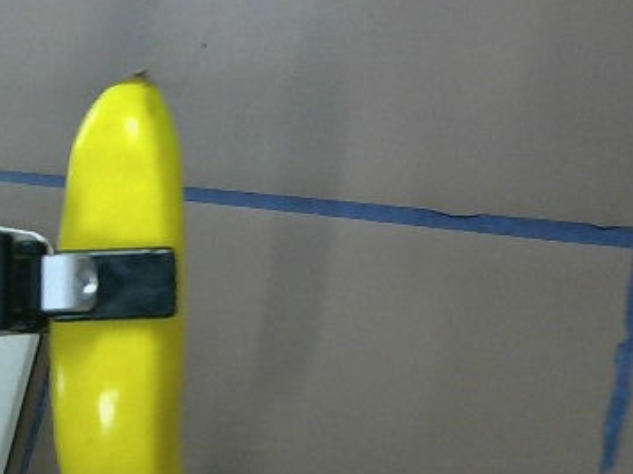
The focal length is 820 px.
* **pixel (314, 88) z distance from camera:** 51.9 cm
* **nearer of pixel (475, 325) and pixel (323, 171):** pixel (475, 325)
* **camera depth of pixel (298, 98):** 52.6 cm
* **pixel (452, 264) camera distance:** 43.7 cm
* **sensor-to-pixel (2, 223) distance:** 69.0 cm
